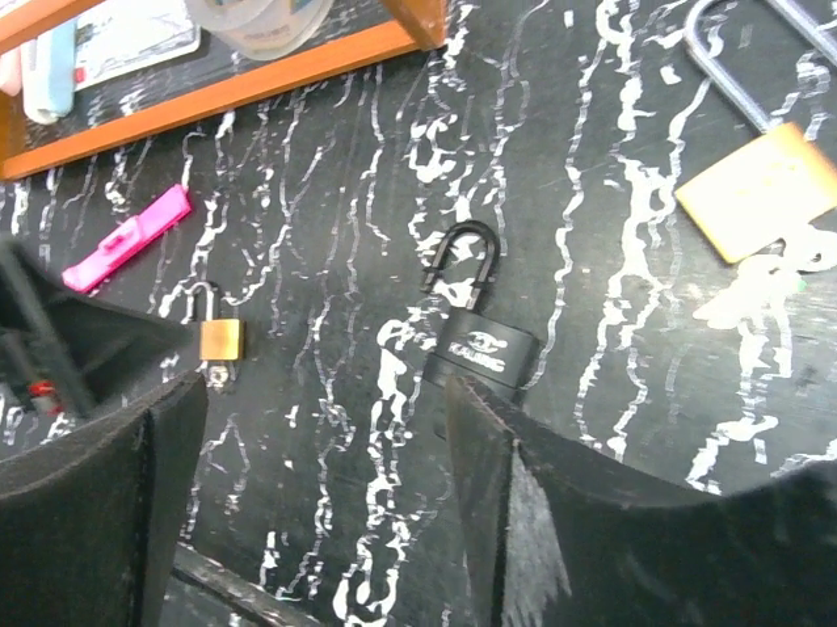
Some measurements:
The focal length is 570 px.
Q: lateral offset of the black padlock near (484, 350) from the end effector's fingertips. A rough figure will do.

My estimate is 8 cm to the right.

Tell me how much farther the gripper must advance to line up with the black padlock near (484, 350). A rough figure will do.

Around 11 cm to go.

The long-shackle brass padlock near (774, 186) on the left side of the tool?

no

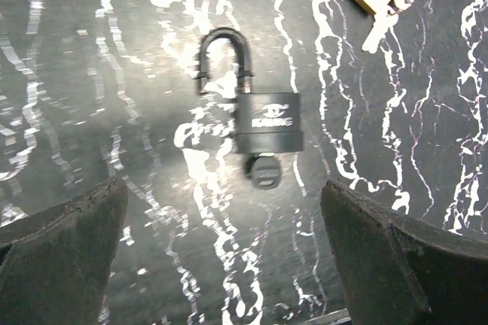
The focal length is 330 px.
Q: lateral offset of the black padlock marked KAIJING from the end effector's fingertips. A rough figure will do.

My estimate is 3 cm to the right.

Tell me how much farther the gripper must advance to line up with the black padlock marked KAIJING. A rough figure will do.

Around 9 cm to go.

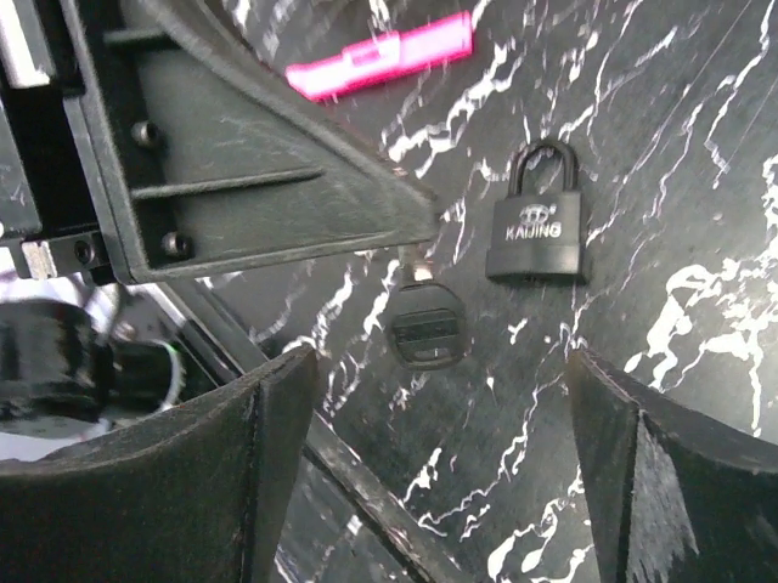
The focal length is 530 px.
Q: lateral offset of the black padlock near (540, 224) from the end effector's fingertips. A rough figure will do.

My estimate is 5 cm to the right.

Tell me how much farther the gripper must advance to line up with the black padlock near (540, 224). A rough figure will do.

Around 13 cm to go.

